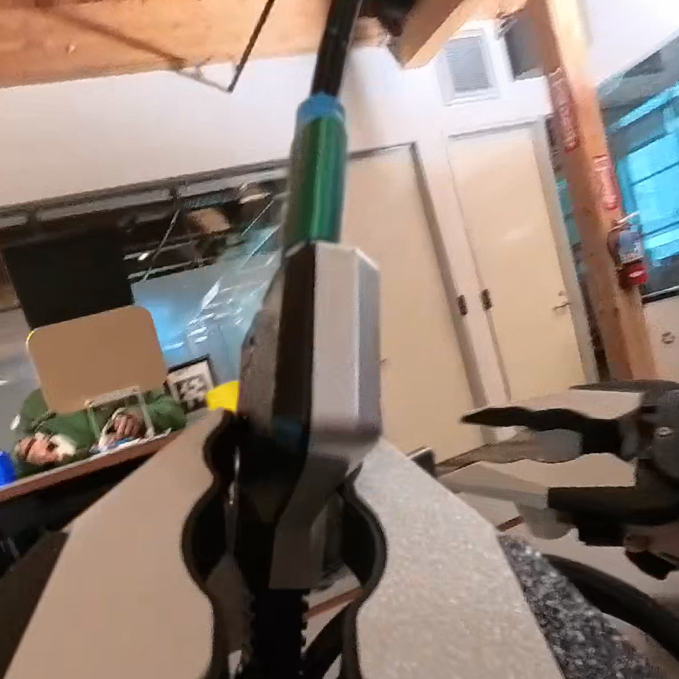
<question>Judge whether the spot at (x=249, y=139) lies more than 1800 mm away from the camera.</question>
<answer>Yes.</answer>
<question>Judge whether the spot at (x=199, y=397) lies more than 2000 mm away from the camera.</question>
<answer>Yes.</answer>
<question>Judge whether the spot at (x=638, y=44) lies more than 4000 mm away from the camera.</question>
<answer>Yes.</answer>
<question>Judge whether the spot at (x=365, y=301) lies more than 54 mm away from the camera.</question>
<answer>Yes.</answer>
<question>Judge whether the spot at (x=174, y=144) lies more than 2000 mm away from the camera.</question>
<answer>Yes.</answer>
